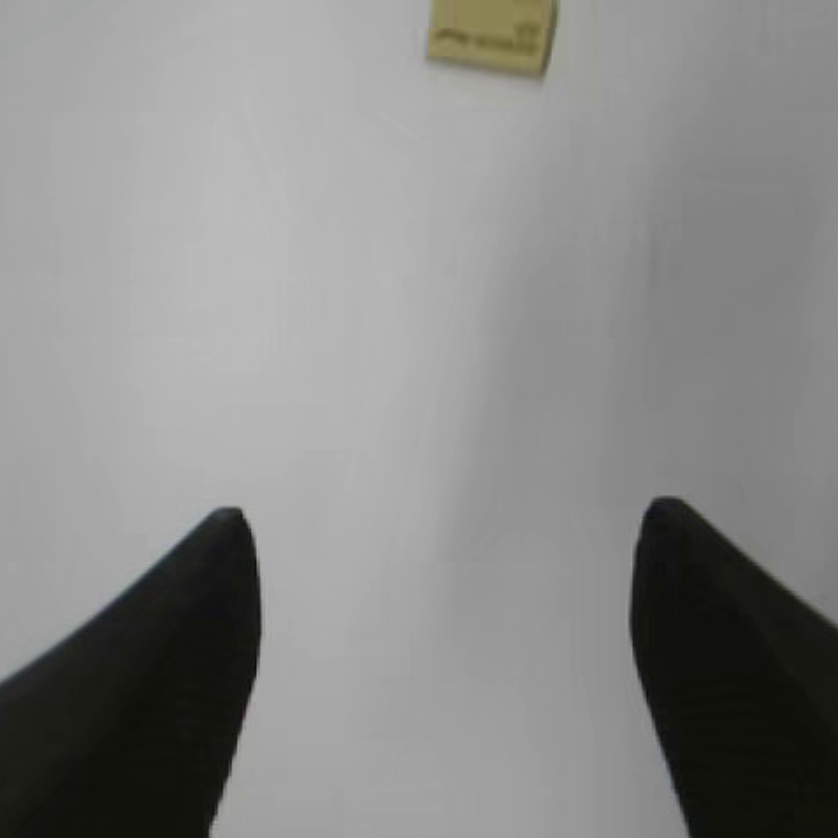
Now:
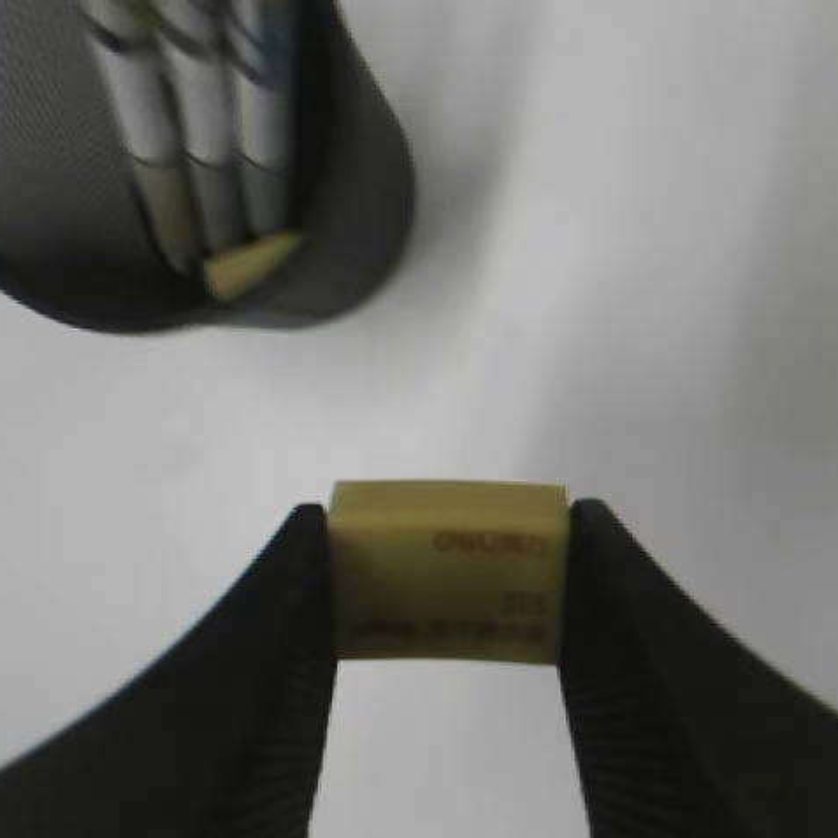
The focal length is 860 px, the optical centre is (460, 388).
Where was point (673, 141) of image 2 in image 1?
out of view
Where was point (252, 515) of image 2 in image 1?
out of view
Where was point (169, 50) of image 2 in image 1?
out of view
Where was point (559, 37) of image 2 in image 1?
out of view
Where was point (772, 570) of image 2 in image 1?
out of view
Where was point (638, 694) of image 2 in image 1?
on the gripper
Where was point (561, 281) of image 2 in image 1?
out of view
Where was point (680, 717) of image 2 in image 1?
on the gripper
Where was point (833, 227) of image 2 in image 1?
out of view
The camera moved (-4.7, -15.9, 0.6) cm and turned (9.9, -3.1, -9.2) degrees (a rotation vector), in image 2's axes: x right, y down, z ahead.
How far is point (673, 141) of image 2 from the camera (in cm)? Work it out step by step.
In image 1: out of view, so can't triangulate
Depth by eye: about 23.1 cm
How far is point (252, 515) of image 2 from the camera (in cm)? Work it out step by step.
In image 1: out of view, so can't triangulate
Depth by eye: about 24.9 cm
